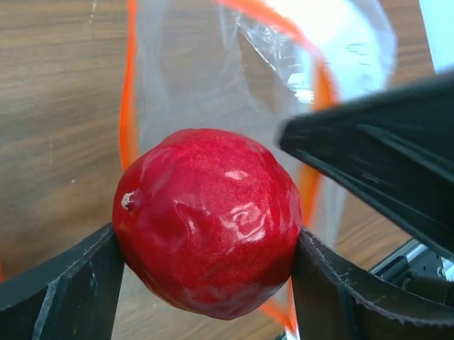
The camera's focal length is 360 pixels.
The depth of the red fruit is 10.9cm.
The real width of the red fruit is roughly 6.2cm.
